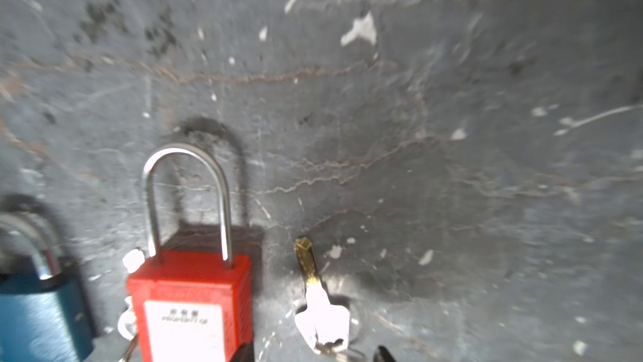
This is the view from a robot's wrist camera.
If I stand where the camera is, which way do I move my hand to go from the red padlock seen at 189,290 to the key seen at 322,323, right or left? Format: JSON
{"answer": "right"}
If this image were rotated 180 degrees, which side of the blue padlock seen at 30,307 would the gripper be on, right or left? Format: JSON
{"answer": "left"}
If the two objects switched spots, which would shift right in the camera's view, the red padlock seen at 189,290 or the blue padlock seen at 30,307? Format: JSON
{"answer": "the blue padlock"}
